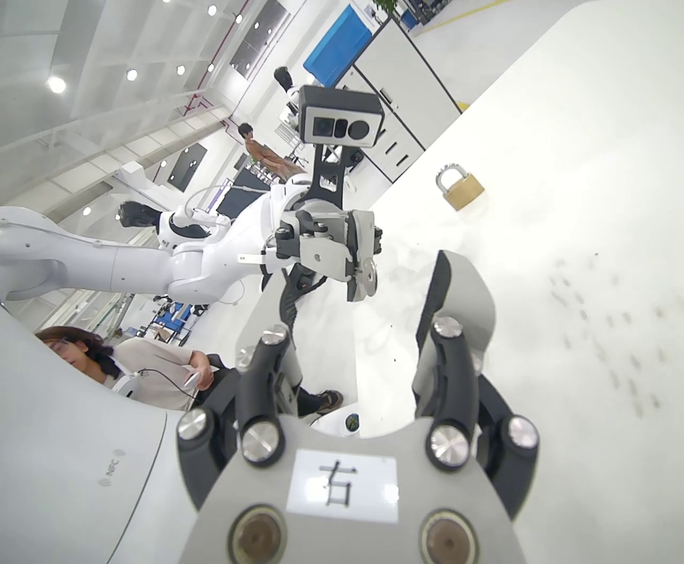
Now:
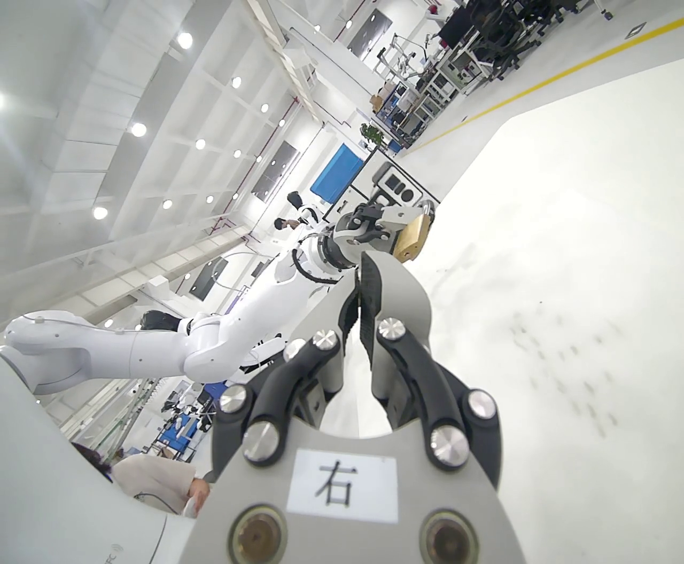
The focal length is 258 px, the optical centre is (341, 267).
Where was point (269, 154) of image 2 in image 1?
[251, 13]
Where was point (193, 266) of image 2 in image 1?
[168, 152]
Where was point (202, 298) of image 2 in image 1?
[182, 189]
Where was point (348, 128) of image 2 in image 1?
out of view
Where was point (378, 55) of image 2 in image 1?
out of view
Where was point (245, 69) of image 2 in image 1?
out of view
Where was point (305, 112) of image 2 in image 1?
out of view
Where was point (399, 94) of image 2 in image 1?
out of view
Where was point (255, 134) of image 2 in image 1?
out of view
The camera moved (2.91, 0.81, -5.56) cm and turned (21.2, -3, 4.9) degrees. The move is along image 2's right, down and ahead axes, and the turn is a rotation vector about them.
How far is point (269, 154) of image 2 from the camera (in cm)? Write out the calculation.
Match in image 1: (251, 13)
Lens distortion: too large to triangulate
Estimated depth ≈ 702.7 cm
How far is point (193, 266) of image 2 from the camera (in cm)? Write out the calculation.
Match in image 1: (168, 152)
Lens distortion: too large to triangulate
Estimated depth ≈ 665.8 cm
